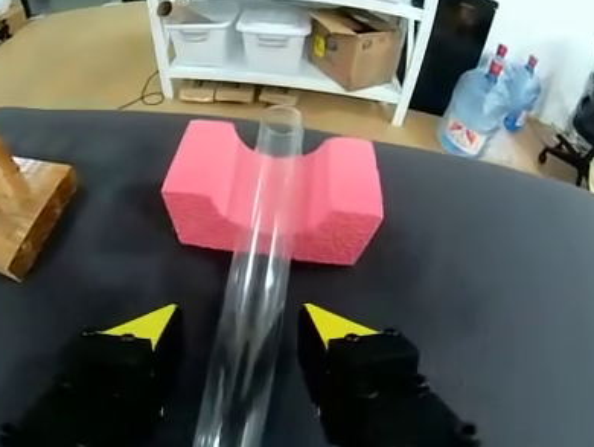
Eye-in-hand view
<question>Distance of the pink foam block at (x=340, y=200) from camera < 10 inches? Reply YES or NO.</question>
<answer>YES</answer>
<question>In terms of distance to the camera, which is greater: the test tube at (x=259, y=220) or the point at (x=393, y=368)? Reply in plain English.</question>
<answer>When the test tube at (x=259, y=220) and the point at (x=393, y=368) are compared by camera distance, the farther is the test tube at (x=259, y=220).</answer>
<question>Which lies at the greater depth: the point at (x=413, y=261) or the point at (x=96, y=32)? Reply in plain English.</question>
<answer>Of the pair the point at (x=413, y=261) and the point at (x=96, y=32), the one farther out is the point at (x=96, y=32).</answer>
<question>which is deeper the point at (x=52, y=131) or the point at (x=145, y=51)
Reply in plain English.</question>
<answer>Measured from the camera, the farther of the point at (x=52, y=131) and the point at (x=145, y=51) is the point at (x=145, y=51).</answer>
